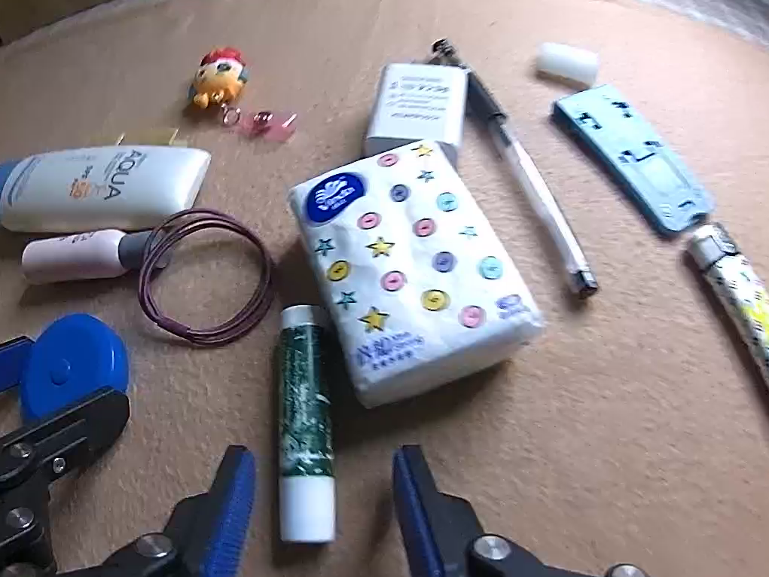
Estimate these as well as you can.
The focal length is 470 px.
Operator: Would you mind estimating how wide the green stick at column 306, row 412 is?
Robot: 16 millimetres
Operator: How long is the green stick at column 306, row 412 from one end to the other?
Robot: 71 millimetres
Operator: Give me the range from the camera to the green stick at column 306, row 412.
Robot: 131 millimetres
